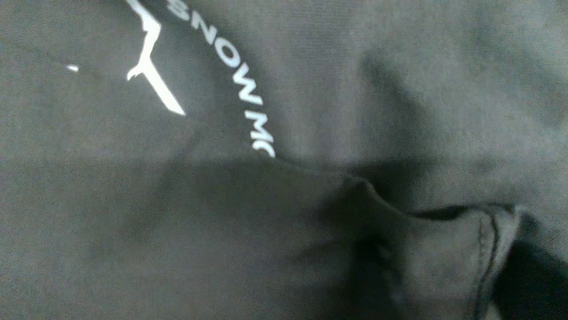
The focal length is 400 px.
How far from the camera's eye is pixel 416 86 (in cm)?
13.2

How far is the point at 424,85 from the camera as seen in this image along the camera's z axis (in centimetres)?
13.2

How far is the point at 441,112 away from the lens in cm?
13.2

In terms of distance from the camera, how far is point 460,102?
0.13 meters

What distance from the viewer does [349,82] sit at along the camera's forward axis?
134 millimetres

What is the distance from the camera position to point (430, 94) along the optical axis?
132 millimetres

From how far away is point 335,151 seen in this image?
13.8 centimetres
